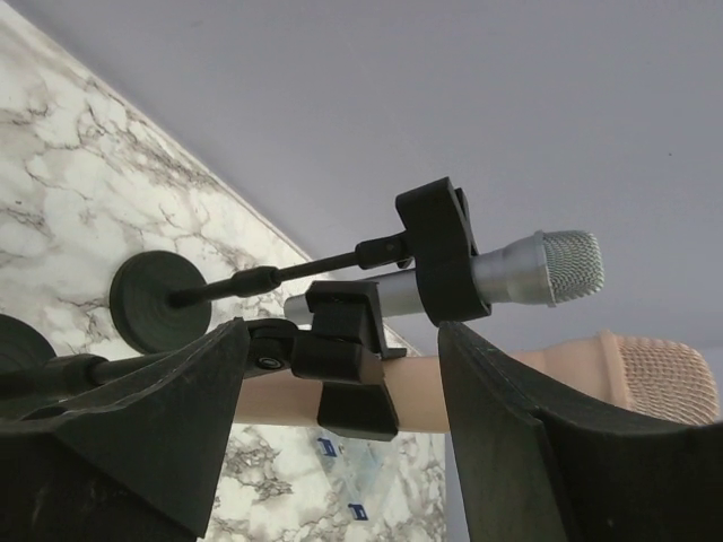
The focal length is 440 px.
Measure how much further back the point at <119, 204> is relative to the point at <449, 238>. (in meters) Return JSON. -> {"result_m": 0.132}
Next: depth of the point at <572, 139> minus depth of the point at <444, 293>. (in meters) Return JSON. -> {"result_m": 0.181}
What's the camera's distance to the point at <664, 256> in meters? Return JSON. -> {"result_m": 0.651}
